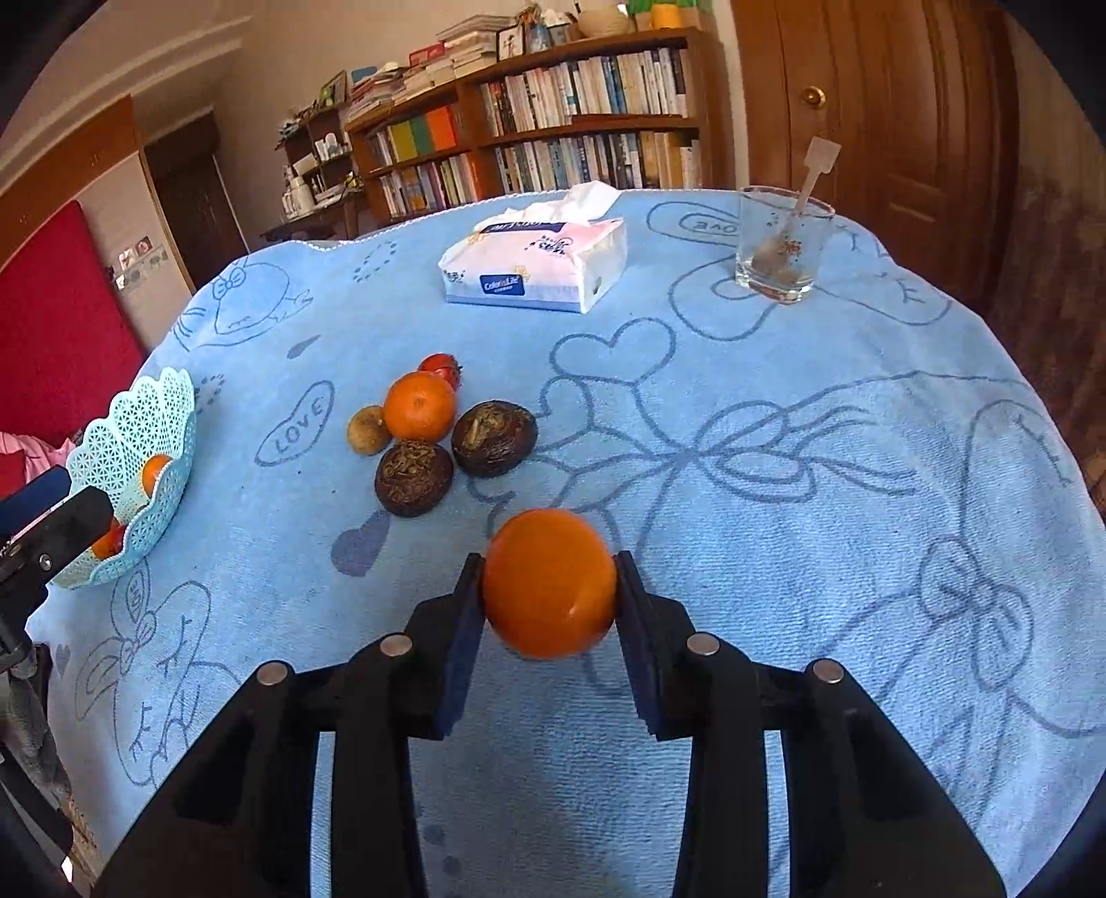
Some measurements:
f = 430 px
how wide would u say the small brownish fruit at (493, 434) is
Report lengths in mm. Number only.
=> 41
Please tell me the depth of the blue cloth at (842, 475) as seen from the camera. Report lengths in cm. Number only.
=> 16.1
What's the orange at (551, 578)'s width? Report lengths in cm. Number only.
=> 3.5
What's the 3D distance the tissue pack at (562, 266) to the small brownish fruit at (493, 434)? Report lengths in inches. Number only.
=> 5.4
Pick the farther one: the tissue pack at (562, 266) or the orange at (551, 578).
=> tissue pack
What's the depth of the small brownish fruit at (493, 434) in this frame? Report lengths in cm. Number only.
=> 19.1
